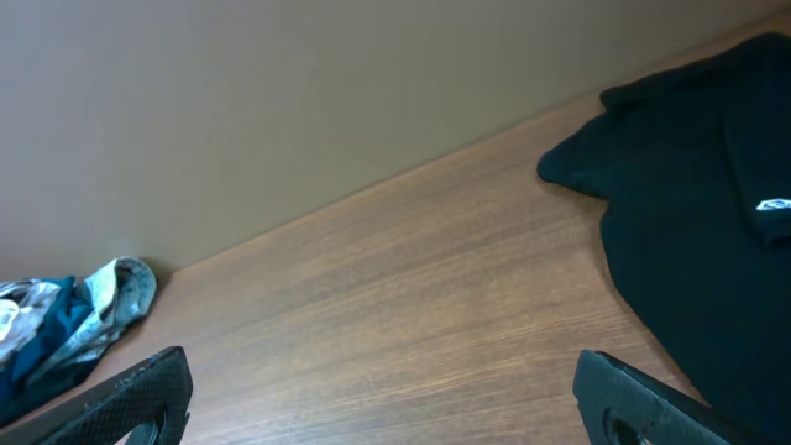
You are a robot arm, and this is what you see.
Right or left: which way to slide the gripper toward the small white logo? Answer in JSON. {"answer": "right"}
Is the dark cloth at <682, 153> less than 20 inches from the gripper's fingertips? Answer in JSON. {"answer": true}
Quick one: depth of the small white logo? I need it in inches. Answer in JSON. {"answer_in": 11.1}
